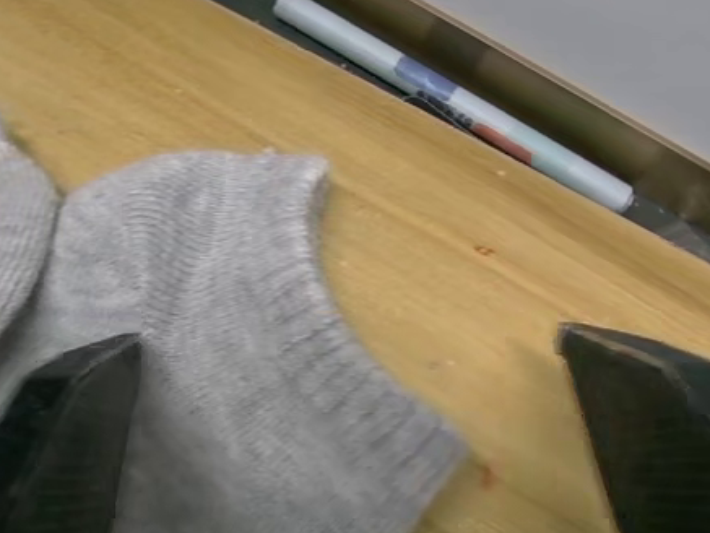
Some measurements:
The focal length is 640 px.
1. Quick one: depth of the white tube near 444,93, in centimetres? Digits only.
91.7
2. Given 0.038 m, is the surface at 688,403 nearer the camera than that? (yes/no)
no
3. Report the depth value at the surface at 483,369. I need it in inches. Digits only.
5.0
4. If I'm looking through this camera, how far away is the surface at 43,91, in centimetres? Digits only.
14.2
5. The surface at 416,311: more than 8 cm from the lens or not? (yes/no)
yes
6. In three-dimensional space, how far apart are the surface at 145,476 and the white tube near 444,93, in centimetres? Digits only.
87.9
